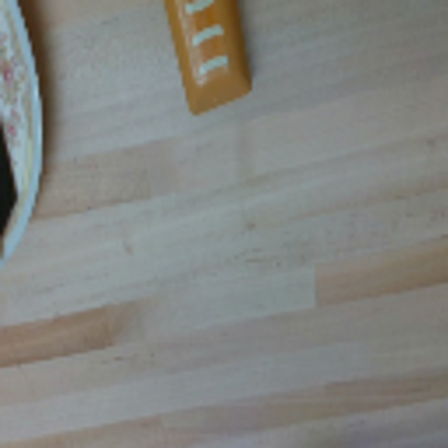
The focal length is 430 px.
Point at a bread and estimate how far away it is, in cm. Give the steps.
Location: (208, 54)
Endpoints: (181, 57), (242, 43)
Size in pixels = sqrt((242 - 181)^2 + (57 - 43)^2) = 63 px
Physical size ≈ 4.3 cm
Distance from the camera = focal length * physical size / size in pixels = 430 * 4.3 / 63 = 29.3 cm
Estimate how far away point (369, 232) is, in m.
0.369
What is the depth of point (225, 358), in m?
0.418
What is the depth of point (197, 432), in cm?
45.1
